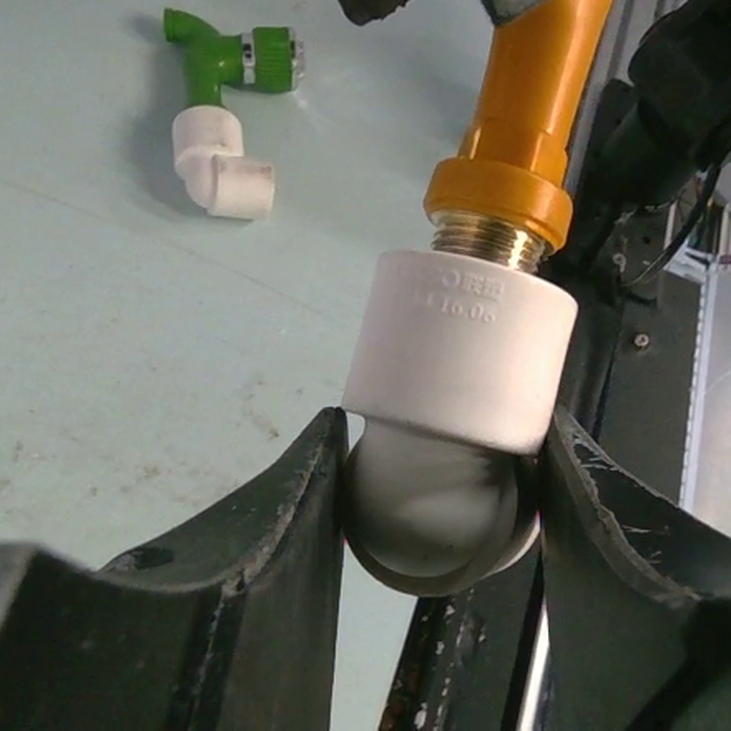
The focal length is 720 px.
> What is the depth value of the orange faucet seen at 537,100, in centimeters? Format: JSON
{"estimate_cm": 12.7}
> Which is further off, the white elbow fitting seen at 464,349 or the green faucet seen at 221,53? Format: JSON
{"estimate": "green faucet"}
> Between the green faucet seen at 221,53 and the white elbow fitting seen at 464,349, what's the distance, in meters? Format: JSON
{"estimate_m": 0.374}
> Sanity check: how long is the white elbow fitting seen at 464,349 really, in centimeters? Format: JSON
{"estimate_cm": 5.8}
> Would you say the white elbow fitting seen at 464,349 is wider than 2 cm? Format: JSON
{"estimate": true}
